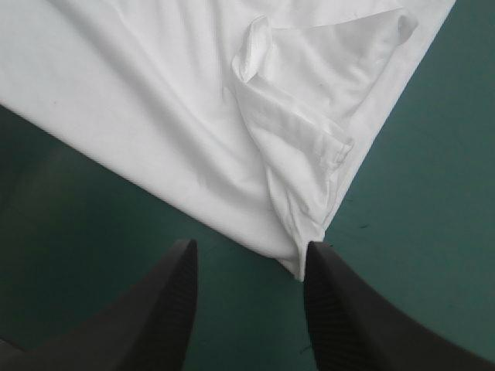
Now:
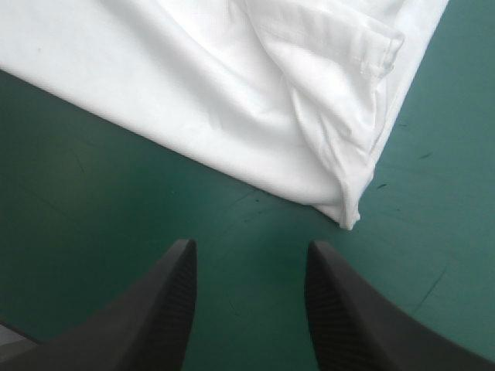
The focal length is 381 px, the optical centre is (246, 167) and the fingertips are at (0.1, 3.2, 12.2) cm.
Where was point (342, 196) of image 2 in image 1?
[298, 256]
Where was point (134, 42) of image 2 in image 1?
[140, 107]
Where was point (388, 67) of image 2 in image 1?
[340, 163]
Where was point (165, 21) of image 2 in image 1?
[168, 94]
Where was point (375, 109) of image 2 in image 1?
[328, 193]
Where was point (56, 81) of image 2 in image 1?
[68, 132]
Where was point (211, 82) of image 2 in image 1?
[203, 152]
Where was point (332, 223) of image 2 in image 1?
[289, 274]
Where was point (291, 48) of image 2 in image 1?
[270, 135]
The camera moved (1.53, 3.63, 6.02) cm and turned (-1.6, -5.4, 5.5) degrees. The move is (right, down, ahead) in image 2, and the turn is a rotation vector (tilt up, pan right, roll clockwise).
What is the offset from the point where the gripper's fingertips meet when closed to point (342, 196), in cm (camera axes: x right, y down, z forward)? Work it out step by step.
Match in image 1: (298, 256)
Lens distortion: small
Without the rotation = (298, 256) rotated by (1.6, 5.4, -5.5) degrees = (343, 239)
Shift in y = 239 - 196 = 43 px
Pixels from centre = 239 - 167 = 72 px
Depth = (focal length * move down - pixels from centre * move ahead) / shift = (381 * 3.63 - 72 * 6.02) / 43 = (1383.03 - 433.44) / 43 = 949.59 / 43 = 22.1 cm
Right of the camera = (x - centre x) * depth / focal length = (342 - 246) * 22.1 / 381 = 5.6 cm
Down from the camera = (y - centre y) * depth / focal length = (196 - 167) * 22.1 / 381 = 1.7 cm
Offset = (right, down, depth) - fingertips = (5.6, 1.7, 22.1) - (0.1, 3.2, 12.2) = (5.5, -1.5, 9.9) cm
Between the fingers? no
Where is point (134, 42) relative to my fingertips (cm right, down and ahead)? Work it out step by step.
Match in image 1: (140, 107)
Lens distortion: small
Without the rotation = (140, 107) rotated by (1.6, 5.4, -5.5) degrees = (172, 106)
Shift in y = 106 - 42 = 64 px
Pixels from centre = 106 - 167 = -61 px
Depth = (focal length * move down - pixels from centre * move ahead) / shift = (381 * 3.63 - (-61) * 6.02) / 64 = (1383.03 - (-367.22)) / 64 = 1750.25 / 64 = 27.3 cm
Right of the camera = (x - centre x) * depth / focal length = (134 - 246) * 27.3 / 381 = -8.0 cm
Down from the camera = (y - centre y) * depth / focal length = (42 - 167) * 27.3 / 381 = -9.0 cm
Offset = (right, down, depth) - fingertips = (-8.0, -9.0, 27.3) - (0.1, 3.2, 12.2) = (-8.1, -12.2, 15.1) cm
Between the fingers? no
